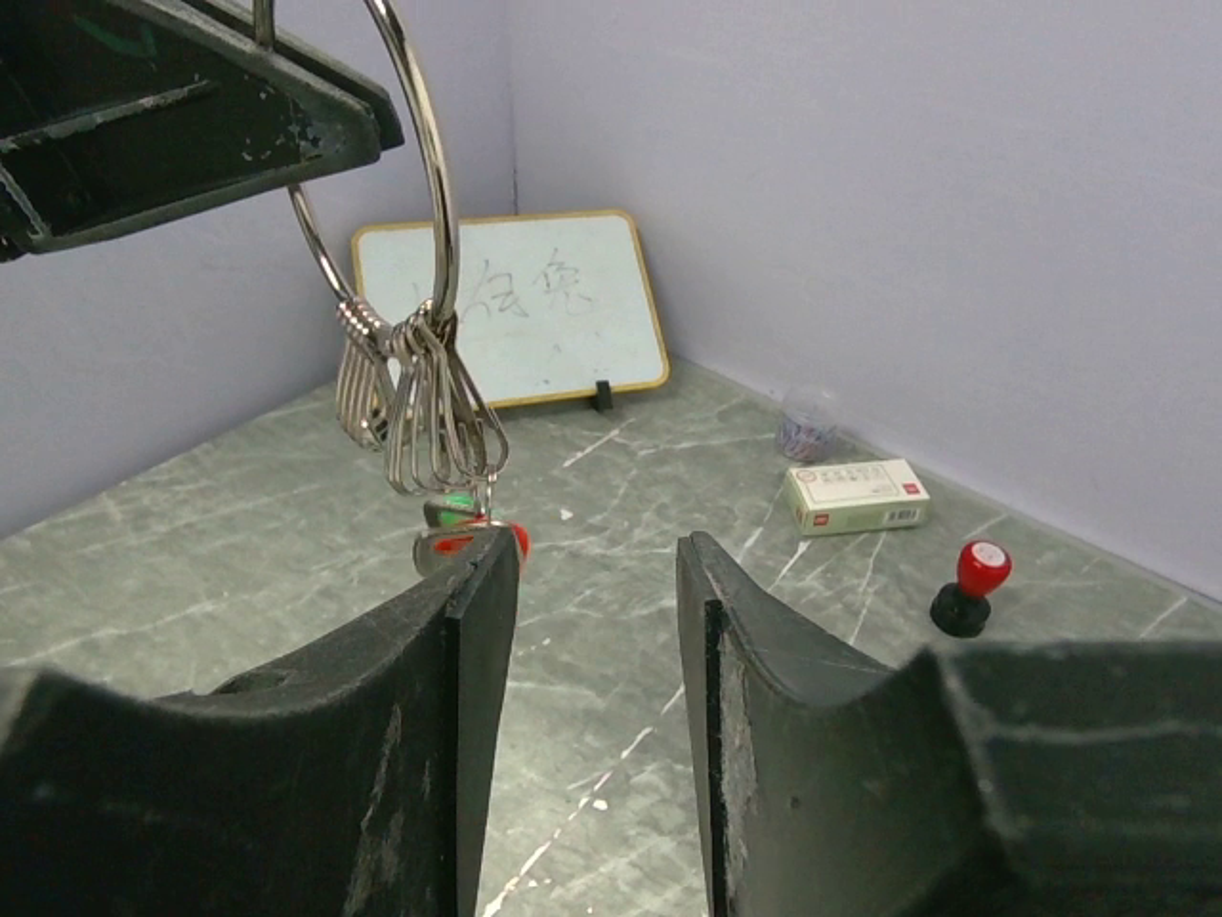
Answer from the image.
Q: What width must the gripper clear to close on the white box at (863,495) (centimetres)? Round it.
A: It's about 6 centimetres across.
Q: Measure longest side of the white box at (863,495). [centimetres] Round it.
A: About 12 centimetres, I think.
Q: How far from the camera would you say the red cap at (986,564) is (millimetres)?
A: Looks like 538 millimetres.
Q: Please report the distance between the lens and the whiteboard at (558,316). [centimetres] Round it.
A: Somewhere near 78 centimetres.
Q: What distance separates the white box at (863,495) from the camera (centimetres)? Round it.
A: I'd say 65 centimetres.
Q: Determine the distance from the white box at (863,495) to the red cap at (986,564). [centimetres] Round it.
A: ~13 centimetres
